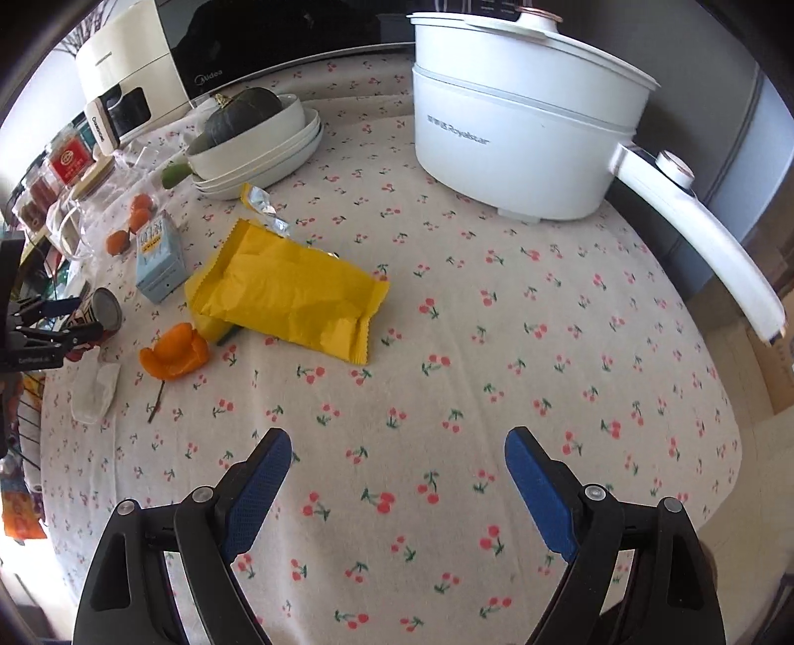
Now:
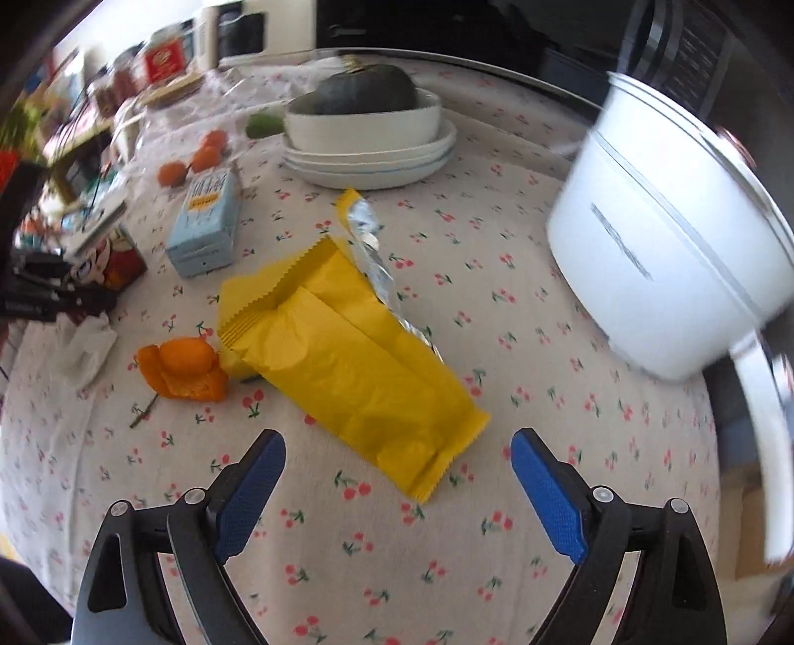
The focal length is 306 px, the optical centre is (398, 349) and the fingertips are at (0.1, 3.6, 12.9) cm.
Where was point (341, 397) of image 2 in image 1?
[276, 304]
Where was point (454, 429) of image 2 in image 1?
[365, 300]
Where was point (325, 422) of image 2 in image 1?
[276, 333]
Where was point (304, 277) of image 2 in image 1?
[234, 250]
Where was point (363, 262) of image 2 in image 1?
[265, 222]
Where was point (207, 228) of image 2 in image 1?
[161, 257]
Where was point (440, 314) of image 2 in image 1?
[342, 241]
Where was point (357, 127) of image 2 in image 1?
[242, 144]
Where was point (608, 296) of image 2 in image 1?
[480, 177]
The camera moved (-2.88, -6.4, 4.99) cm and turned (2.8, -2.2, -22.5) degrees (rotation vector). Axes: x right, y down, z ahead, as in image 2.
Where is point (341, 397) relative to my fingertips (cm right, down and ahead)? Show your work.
In image 1: (276, 304)
Lens distortion: too large to triangulate
Estimated depth: about 12.8 cm
Right of the camera = (x - centre x) * depth / focal length = (341 - 398) * 12.8 / 306 = -2.4 cm
Down from the camera = (y - centre y) * depth / focal length = (397 - 349) * 12.8 / 306 = 2.0 cm
Offset = (right, down, depth) - fingertips = (-2.4, 2.0, 12.8) - (0.1, 3.6, 12.9) = (-2.5, -1.6, -0.1) cm
Between the fingers? maybe
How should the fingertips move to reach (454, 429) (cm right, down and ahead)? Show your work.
In image 1: (365, 300)
Lens distortion: small
Corrected for the turn = (365, 300) rotated by (-2.8, 2.2, 22.5) degrees = (395, 308)
Disparity in y = 308 - 429 = -121 px
Pixels from centre = 308 - 349 = -41 px
Depth = (focal length * move down - pixels from centre * move ahead) / disparity = (306 * (-6.4) - (-41) * 4.99) / (-121) = (-1958.4 - (-204.59)) / (-121) = -1753.81 / (-121) = 14.5 cm
Right of the camera = (x - centre x) * depth / focal length = (454 - 398) * 14.5 / 306 = 2.7 cm
Down from the camera = (y - centre y) * depth / focal length = (429 - 349) * 14.5 / 306 = 3.8 cm
Offset = (right, down, depth) - fingertips = (2.7, 3.8, 14.5) - (0.1, 3.6, 12.9) = (2.6, 0.2, 1.6) cm
Between the fingers? maybe
